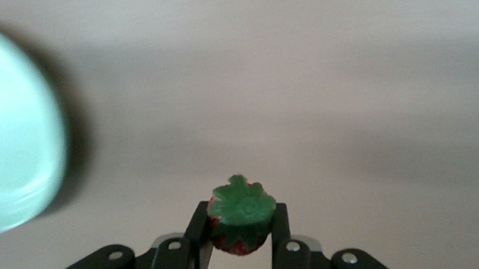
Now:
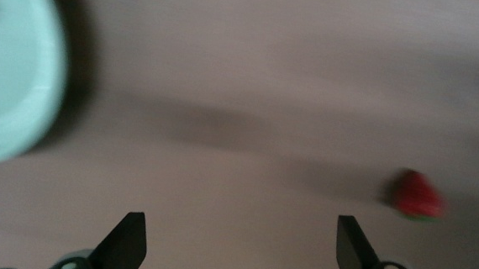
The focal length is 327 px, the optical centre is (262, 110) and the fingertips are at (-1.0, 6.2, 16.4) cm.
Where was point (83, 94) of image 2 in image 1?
[83, 155]
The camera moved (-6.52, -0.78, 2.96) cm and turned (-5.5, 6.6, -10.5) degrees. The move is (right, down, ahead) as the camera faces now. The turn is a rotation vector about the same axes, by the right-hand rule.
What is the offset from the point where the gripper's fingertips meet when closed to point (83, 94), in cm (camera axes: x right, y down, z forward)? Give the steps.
Match in image 1: (83, 155)
Lens distortion: small
Without the rotation = (83, 155) rotated by (5.5, -6.6, 10.5) degrees = (29, 86)
Shift in x = 29 − 83 = -54 px
Pixels from centre = 29 − 262 = -233 px
Depth = (focal length × move right − pixels from centre × move ahead) ÷ shift = (327 × (-6.52) − (-233) × 2.96) ÷ (-54) = (-2132.04 − (-689.68)) ÷ (-54) = -1442.36 ÷ (-54) = 26.7 cm
Right of the camera = (x − centre x) × depth ÷ focal length = (83 − 262) × 26.7 ÷ 327 = -14.6 cm
Down from the camera = (y − centre y) × depth ÷ focal length = (94 − 110) × 26.7 ÷ 327 = -1.3 cm
Offset = (right, down, depth) − fingertips = (-14.6, -1.3, 26.7) − (-1.0, 6.2, 16.4) = (-13.6, -7.5, 10.3) cm
Between the fingers? no
